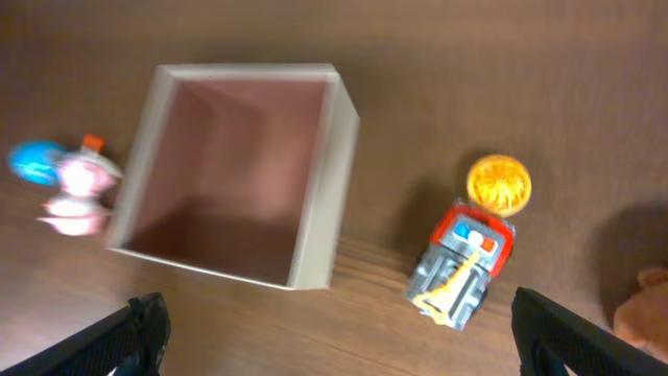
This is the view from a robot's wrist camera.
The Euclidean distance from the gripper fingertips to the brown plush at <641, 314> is 11.1 in.
